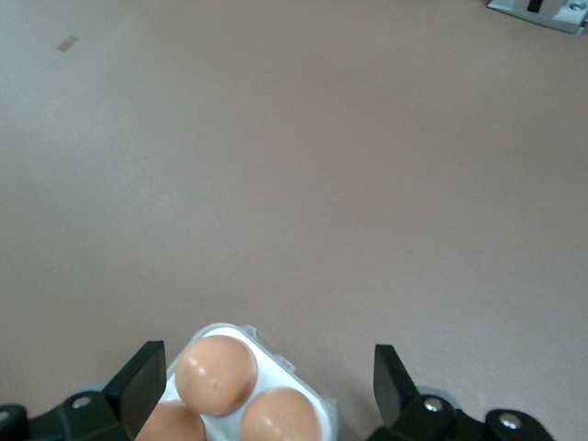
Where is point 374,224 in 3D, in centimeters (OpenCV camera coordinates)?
(6.0, 0.2, 27.2)

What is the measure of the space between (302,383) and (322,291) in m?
0.07

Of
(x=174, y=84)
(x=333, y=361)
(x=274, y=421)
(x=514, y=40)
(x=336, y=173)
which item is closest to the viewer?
(x=274, y=421)

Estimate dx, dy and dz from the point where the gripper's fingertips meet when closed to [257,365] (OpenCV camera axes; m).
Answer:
(-0.012, 0.024, 0.044)

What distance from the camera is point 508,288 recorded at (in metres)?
0.23

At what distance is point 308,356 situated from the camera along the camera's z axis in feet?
0.77

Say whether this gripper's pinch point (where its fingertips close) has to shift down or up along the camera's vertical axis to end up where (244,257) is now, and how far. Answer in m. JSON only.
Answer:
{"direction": "up", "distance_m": 0.031}

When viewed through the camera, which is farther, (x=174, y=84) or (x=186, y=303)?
(x=174, y=84)

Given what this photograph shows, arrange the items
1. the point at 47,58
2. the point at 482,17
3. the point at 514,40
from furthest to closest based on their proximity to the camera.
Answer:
the point at 47,58 → the point at 482,17 → the point at 514,40

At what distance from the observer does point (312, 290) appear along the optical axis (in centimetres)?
25.6

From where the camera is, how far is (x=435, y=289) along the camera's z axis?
0.24 metres

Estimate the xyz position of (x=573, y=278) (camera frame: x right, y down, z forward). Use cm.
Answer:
(17.7, 3.6, 22.4)

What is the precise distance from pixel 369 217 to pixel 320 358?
111mm

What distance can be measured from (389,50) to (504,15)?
0.12 m

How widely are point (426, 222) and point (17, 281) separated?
356mm

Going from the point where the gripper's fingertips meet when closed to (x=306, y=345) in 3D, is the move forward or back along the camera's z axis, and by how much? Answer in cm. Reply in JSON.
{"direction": "forward", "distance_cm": 7.5}

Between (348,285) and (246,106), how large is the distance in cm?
21.8

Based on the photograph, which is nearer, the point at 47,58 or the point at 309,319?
the point at 309,319

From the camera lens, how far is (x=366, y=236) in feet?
0.88

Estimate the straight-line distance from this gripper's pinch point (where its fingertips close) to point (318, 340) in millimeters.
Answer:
82

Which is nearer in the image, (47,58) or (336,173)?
(336,173)

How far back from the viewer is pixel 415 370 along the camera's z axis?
21.8cm

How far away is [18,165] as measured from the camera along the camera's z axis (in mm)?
399

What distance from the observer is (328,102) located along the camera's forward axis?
34.4cm

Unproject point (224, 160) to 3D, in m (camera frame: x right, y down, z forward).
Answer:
(-0.068, -0.058, 0.336)

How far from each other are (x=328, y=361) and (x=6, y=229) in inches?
13.56

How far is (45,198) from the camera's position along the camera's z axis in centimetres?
36.3
